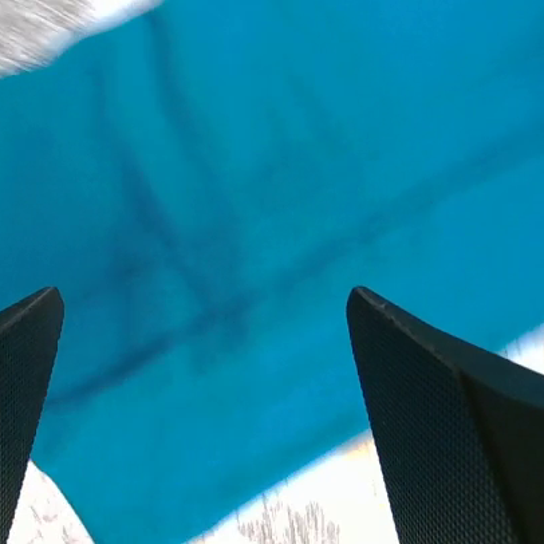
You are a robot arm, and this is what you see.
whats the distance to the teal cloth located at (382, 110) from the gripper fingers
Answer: It's 16.0 cm.
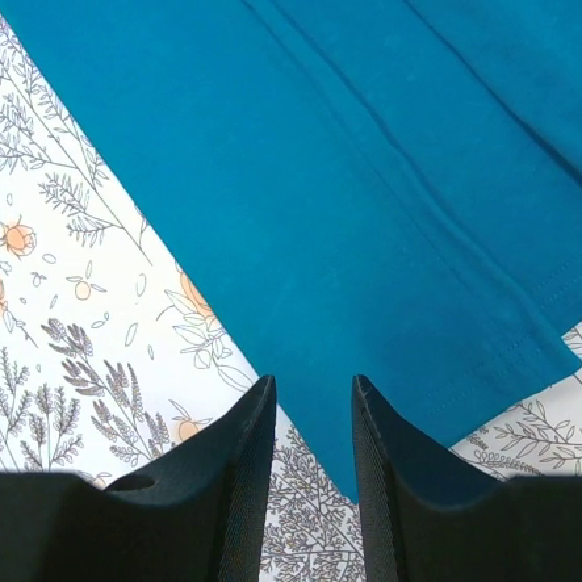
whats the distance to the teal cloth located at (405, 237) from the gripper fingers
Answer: It's 9.1 cm.
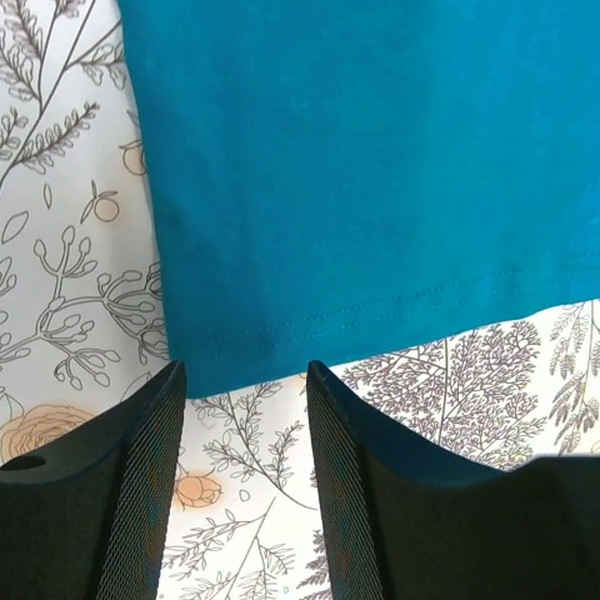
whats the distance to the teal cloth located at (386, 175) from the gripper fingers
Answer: It's 7.3 cm.
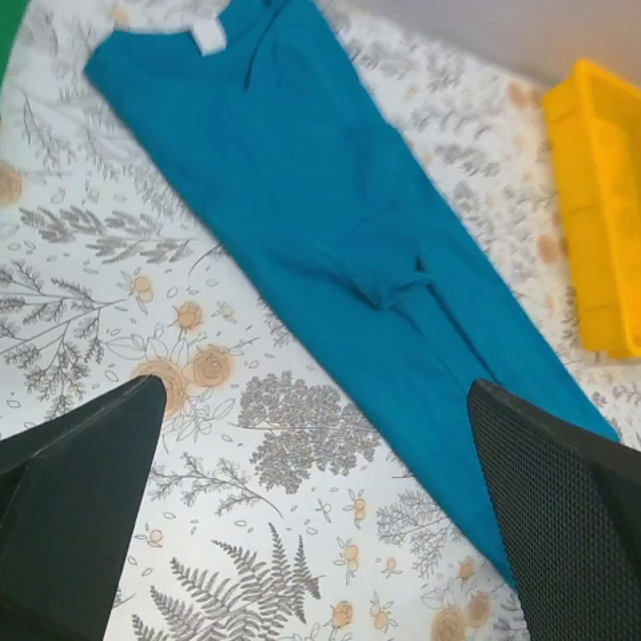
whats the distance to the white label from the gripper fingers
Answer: It's 37.7 cm.
